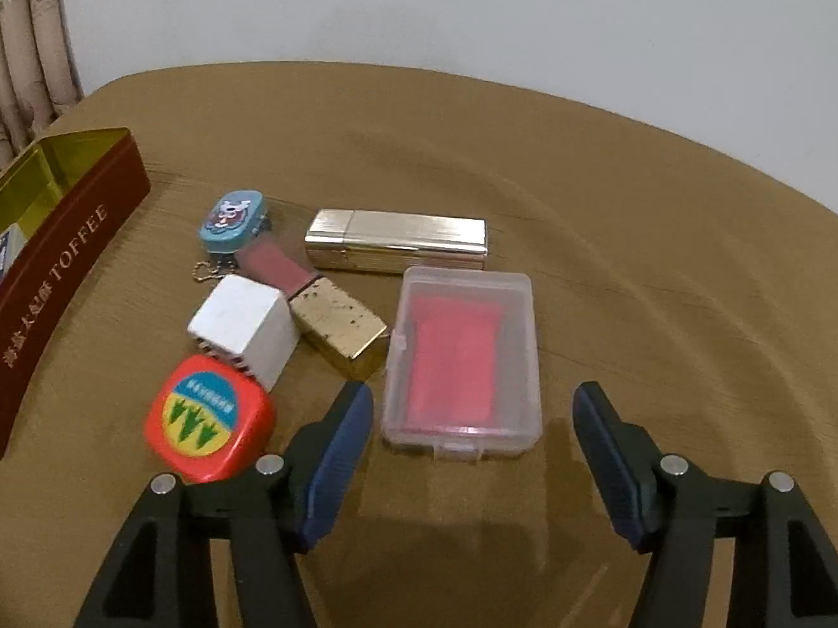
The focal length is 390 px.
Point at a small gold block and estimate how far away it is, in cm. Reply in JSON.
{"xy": [338, 328], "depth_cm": 13.4}
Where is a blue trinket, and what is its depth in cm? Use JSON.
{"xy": [232, 219], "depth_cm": 16.2}
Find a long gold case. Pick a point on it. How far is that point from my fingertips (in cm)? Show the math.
Where the fingertips would meet: at (480, 385), depth ≈ 12.9 cm
Long gold case: at (398, 238), depth ≈ 16.7 cm
Ahead = object depth − fingertip depth = 16.7 − 12.9 = 3.8 cm
Right of the fingertips ≈ -3.5 cm
Down from the fingertips ≈ -5.3 cm
Distance = √(ahead² + right² + down²) = √(3.8² + (-3.5)² + (-5.3)²) = 7.4 cm
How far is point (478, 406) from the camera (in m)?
0.12
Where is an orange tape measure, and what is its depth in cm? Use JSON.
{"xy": [210, 417], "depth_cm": 10.4}
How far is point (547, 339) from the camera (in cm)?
16.4
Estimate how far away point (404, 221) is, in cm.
17.4
